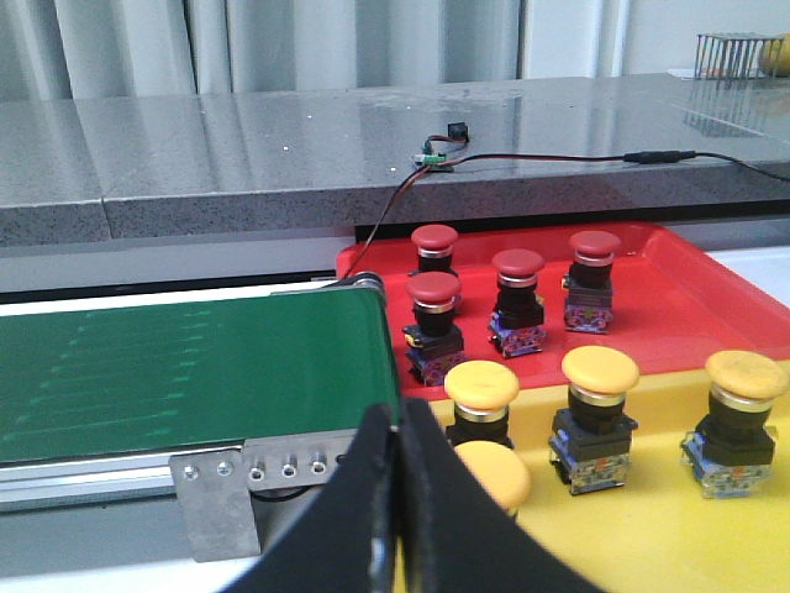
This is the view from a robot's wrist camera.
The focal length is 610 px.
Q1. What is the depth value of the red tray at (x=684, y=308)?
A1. 52.4 centimeters

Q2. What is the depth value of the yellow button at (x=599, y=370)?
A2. 31.7 centimeters

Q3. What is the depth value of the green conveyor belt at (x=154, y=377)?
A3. 33.6 centimeters

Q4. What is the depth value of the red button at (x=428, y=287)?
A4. 40.6 centimeters

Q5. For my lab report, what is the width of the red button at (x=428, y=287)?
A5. 3.6 centimeters

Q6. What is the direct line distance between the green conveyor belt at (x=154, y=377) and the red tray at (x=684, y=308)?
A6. 42.5 centimeters

